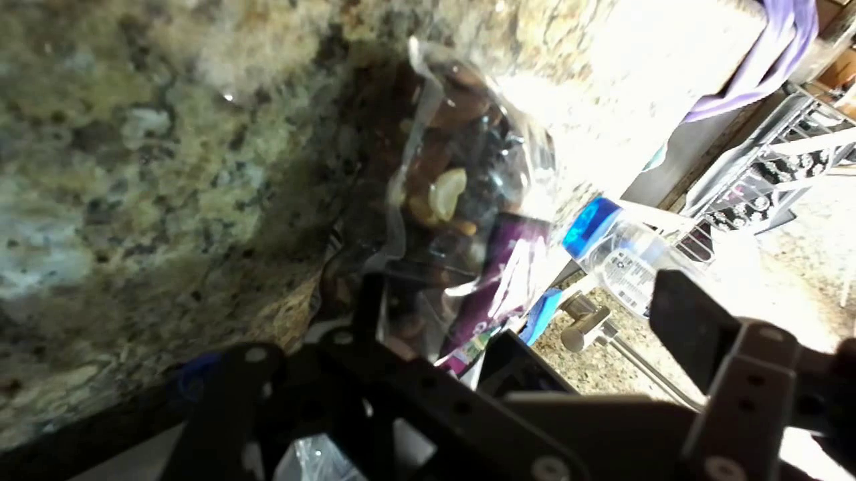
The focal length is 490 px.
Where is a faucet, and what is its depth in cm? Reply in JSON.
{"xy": [585, 323], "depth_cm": 90.5}
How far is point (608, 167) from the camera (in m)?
0.444
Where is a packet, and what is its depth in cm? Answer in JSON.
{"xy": [461, 194], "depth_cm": 15.3}
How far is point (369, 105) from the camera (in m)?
0.166
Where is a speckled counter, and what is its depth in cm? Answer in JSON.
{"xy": [134, 168], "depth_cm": 12.3}
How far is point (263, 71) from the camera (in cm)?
12.9
